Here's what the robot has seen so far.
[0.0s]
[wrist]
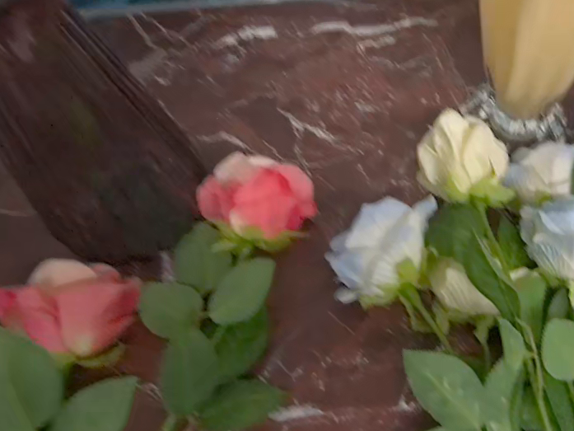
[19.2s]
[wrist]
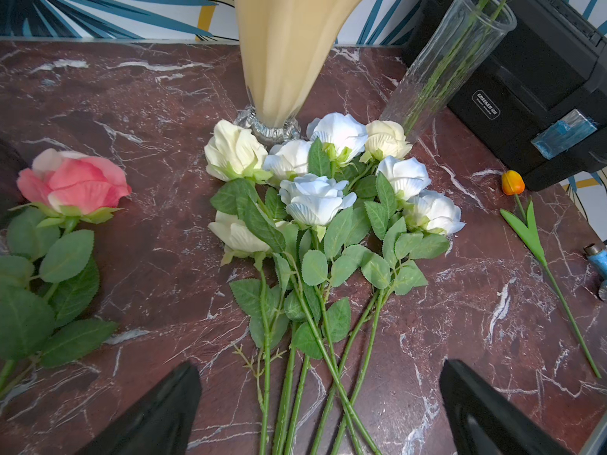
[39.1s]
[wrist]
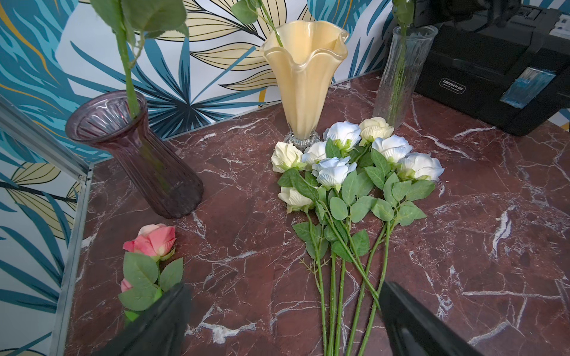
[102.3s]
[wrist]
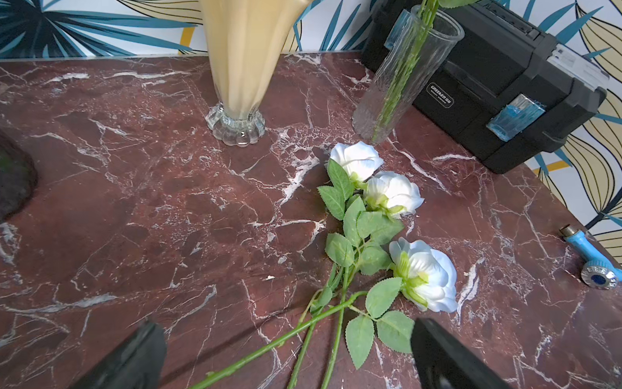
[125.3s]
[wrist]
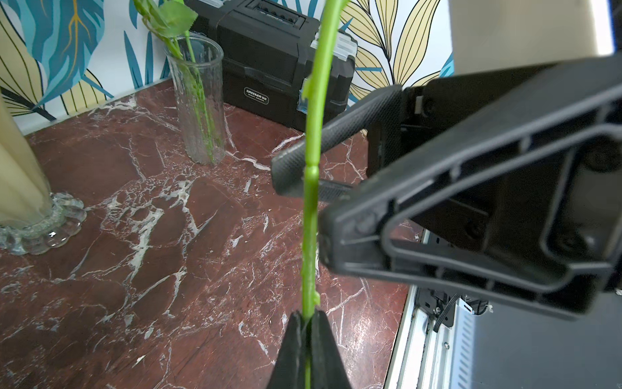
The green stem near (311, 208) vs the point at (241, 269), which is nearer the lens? The green stem near (311, 208)
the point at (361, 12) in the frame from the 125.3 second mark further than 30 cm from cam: Yes
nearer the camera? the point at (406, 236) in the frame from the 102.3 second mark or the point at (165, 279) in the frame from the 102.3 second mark The point at (165, 279) in the frame from the 102.3 second mark
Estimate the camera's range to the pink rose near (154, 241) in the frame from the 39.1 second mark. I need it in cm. About 33.9 cm
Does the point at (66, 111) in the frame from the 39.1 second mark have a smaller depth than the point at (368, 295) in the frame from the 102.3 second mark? No
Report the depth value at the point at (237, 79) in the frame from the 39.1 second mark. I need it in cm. About 54.7 cm
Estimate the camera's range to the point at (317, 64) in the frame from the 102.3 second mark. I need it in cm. About 57.9 cm
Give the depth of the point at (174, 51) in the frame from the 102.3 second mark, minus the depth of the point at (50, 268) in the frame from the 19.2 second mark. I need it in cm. 22.8 cm
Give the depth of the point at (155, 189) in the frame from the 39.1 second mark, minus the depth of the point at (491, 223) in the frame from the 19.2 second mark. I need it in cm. -9.5 cm
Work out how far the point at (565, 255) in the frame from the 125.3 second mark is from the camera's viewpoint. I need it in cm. About 6.4 cm
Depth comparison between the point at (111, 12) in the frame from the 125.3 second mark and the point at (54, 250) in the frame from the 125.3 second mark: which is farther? The point at (111, 12) in the frame from the 125.3 second mark
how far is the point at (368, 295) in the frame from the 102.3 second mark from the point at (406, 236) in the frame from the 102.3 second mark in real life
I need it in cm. About 14.5 cm
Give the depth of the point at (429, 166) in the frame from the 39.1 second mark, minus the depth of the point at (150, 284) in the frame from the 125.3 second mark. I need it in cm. 6.3 cm
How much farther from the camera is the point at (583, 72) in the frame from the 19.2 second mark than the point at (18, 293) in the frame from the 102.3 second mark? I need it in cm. 12.9 cm
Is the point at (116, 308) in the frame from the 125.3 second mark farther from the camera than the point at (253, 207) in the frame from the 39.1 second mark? No
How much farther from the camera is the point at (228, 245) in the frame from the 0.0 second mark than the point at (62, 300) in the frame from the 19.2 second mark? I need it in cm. 18.8 cm
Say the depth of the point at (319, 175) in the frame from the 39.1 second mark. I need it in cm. About 37.8 cm
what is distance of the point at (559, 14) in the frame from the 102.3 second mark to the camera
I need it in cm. About 57.9 cm
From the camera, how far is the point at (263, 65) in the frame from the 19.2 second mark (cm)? About 25.0 cm
